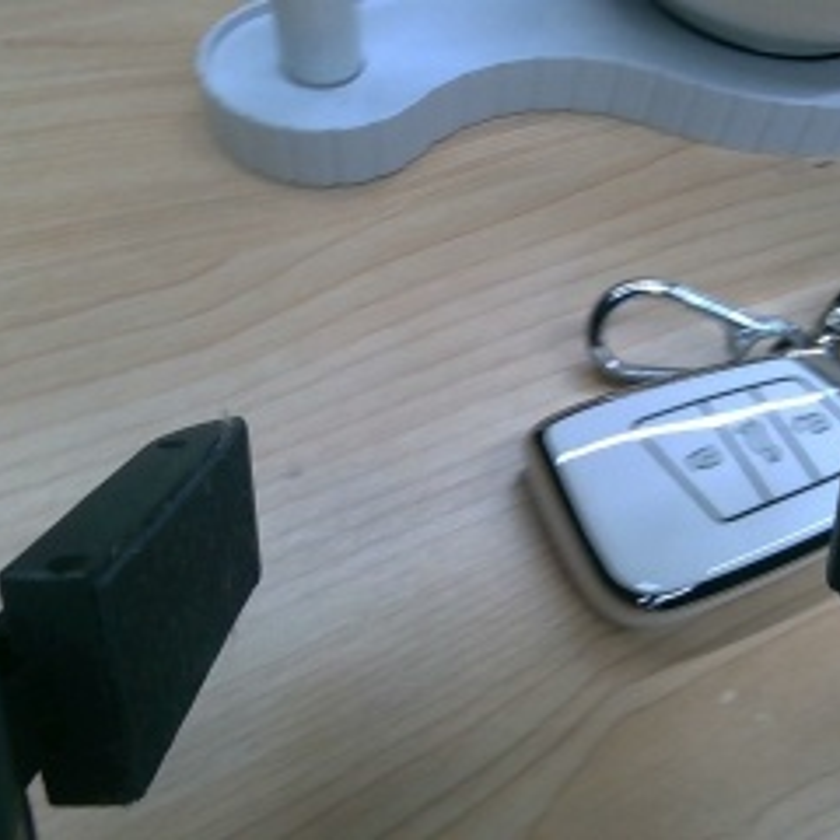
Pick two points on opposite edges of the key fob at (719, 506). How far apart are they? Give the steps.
Real size ≈ 3.8 cm
Edges: (672, 378), (749, 585)
Size in the image = √((749 − 672)² + (585 − 378)²) = 221 px
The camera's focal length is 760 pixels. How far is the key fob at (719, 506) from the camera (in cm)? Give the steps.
Distance = focal length × real size ÷ size in the image = 760 × 3.8 ÷ 221 = 13.1 cm
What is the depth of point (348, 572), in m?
0.13
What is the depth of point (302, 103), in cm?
17.5
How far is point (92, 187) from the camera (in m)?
0.18
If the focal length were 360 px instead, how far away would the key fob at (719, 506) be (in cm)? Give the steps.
Distance = focal length × real size ÷ size in the image = 360 × 3.8 ÷ 221 = 6.2 cm
